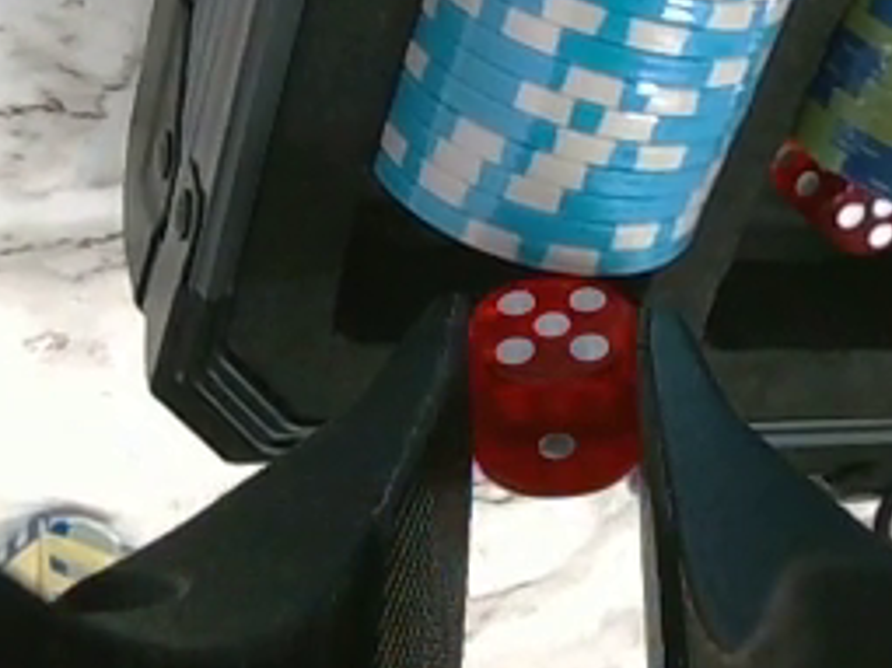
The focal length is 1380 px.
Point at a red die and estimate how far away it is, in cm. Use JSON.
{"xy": [550, 340], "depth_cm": 14.4}
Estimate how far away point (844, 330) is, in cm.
20.1
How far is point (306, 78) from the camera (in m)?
0.140
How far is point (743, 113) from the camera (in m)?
0.150
